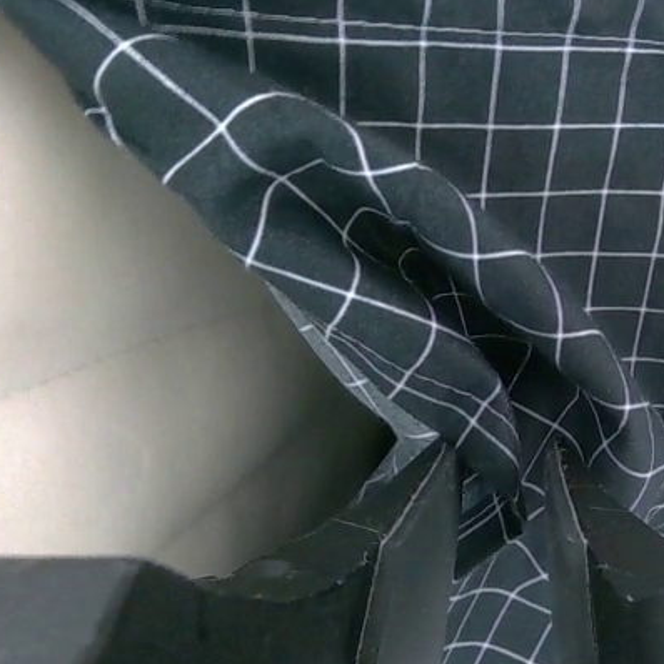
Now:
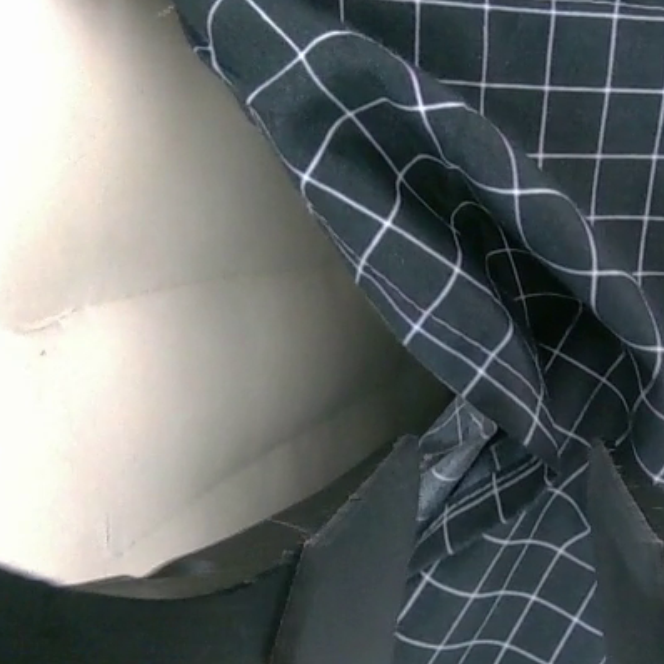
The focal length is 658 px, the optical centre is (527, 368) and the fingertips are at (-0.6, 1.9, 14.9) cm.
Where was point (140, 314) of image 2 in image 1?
[65, 398]
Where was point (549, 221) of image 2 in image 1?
[513, 284]
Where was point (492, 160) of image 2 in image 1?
[451, 225]
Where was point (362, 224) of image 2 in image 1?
[324, 299]
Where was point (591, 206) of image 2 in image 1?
[537, 243]
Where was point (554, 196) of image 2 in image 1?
[519, 257]
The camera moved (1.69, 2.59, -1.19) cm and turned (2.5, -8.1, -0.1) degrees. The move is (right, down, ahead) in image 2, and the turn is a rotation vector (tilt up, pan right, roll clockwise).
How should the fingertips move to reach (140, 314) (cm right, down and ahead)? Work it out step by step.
In image 1: (65, 398)
Lens distortion: small
Without the rotation = (65, 398) rotated by (-2.5, 8.1, 0.1) degrees = (191, 423)
Shift in y = 423 − 314 = 109 px
Pixels from centre = 423 − 368 = 55 px
Depth = (focal length × move down − pixels from centre × move ahead) / shift = (658 × 2.59 − 55 × (-1.19)) / 109 = (1704.22 − (-65.45)) / 109 = 1769.67 / 109 = 16.2 cm
Right of the camera = (x − centre x) × depth / focal length = (140 − 527) × 16.2 / 658 = -9.5 cm
Down from the camera = (y − centre y) × depth / focal length = (314 − 368) × 16.2 / 658 = -1.3 cm
From the fingertips = (right, down, depth) − fingertips = (-9.5, -1.3, 16.2) − (-0.6, 1.9, 14.9) = (-8.9, -3.2, 1.3) cm
Between the fingers? no
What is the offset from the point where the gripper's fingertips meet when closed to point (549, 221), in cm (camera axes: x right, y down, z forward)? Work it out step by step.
In image 1: (513, 284)
Lens distortion: small
Without the rotation = (513, 284) rotated by (-2.5, 8.1, 0.1) degrees = (606, 313)
Shift in y = 313 − 221 = 92 px
Pixels from centre = 313 − 368 = -55 px
Depth = (focal length × move down − pixels from centre × move ahead) / shift = (658 × 2.59 − (-55) × (-1.19)) / 92 = (1704.22 − 65.45) / 92 = 1638.77 / 92 = 17.8 cm
Right of the camera = (x − centre x) × depth / focal length = (549 − 527) × 17.8 / 658 = 0.6 cm
Down from the camera = (y − centre y) × depth / focal length = (221 − 368) × 17.8 / 658 = -4.0 cm
From the fingertips = (right, down, depth) − fingertips = (0.6, -4.0, 17.8) − (-0.6, 1.9, 14.9) = (1.2, -5.9, 2.9) cm
Between the fingers? no
